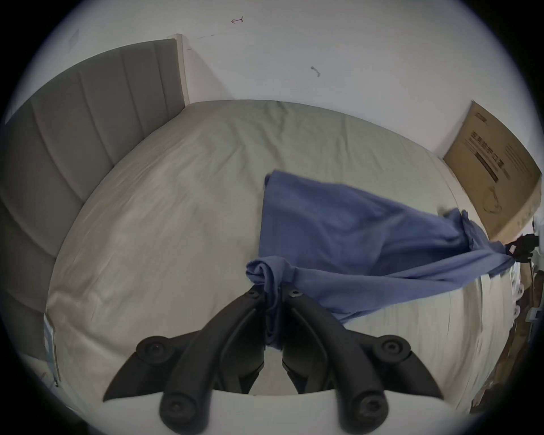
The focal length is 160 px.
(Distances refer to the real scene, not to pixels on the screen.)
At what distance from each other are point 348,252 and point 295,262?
0.070 metres

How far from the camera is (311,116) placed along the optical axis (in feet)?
1.547

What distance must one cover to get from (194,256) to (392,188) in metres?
0.385

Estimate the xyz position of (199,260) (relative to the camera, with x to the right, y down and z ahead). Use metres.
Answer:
(-0.085, 0.050, 0.173)

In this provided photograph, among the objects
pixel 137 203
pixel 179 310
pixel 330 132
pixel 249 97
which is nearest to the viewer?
pixel 179 310

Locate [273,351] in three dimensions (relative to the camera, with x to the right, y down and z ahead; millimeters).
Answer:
(1, 131, 123)

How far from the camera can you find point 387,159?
0.357 m

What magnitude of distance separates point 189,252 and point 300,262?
0.133 meters

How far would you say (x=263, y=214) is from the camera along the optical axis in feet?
0.710

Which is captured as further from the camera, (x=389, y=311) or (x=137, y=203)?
(x=137, y=203)

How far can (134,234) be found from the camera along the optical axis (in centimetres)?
18.3

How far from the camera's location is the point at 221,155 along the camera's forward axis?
11.62 inches

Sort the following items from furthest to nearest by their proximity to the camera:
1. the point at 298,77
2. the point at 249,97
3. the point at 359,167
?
the point at 249,97 → the point at 298,77 → the point at 359,167

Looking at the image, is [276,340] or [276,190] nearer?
[276,340]

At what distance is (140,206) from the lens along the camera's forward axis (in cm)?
21.3

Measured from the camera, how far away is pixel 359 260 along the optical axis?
0.178 m

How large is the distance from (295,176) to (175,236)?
0.202m

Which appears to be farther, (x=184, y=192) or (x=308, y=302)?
(x=184, y=192)

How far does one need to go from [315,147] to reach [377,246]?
0.253 meters

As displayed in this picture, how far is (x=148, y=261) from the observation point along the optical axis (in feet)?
0.537

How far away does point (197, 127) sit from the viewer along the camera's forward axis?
38.6 cm

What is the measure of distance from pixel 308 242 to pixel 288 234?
1.08 inches

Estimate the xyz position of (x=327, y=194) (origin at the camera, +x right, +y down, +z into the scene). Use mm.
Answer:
(85, -36, 235)
